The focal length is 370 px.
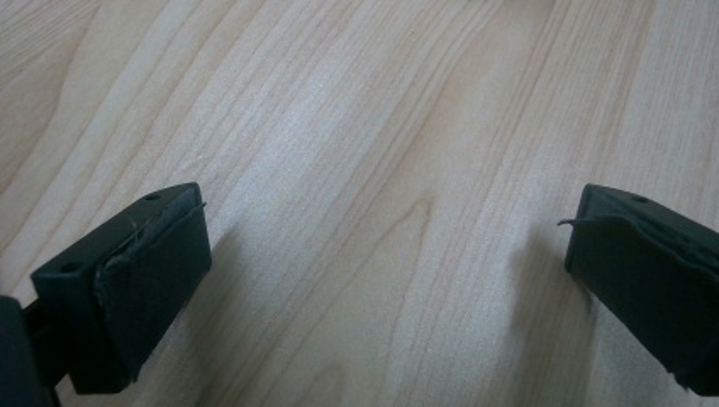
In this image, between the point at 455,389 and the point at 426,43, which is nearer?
the point at 455,389

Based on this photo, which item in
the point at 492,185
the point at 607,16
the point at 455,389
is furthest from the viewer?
the point at 607,16

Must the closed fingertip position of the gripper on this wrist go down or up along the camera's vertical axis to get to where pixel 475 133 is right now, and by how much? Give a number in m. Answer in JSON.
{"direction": "up", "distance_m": 0.023}

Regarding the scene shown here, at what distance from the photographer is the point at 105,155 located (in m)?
0.108

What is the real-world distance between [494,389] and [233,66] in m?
0.120

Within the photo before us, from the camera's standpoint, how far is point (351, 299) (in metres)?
0.093

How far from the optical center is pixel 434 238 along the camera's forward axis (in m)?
0.099

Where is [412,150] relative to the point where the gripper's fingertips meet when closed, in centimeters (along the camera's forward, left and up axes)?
(-0.2, -0.6, 1.8)

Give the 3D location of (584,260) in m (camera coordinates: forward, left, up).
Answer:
(0.081, -0.050, -0.013)

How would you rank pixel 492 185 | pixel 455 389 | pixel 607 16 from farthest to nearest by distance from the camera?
pixel 607 16, pixel 492 185, pixel 455 389

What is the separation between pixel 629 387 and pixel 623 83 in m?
0.092

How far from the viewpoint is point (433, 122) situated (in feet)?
0.371

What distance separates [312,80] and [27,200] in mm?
89

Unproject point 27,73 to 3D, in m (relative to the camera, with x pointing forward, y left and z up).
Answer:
(0.120, 0.108, 0.043)

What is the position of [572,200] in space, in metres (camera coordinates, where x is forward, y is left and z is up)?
(0.104, -0.060, 0.001)

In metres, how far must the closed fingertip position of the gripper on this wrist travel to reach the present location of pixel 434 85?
0.043

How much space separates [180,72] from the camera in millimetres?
120

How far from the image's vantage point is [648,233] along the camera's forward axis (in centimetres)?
6.5

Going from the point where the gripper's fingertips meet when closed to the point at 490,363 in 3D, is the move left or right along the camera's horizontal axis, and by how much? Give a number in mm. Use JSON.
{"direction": "right", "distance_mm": 21}

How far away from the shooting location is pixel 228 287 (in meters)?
0.094

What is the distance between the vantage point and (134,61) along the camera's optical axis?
122mm

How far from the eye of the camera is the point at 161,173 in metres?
0.106

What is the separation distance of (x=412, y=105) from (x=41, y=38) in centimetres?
12.9

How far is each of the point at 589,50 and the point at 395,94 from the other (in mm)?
70

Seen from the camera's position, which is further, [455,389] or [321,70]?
[321,70]

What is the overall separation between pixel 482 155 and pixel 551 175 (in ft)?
0.068
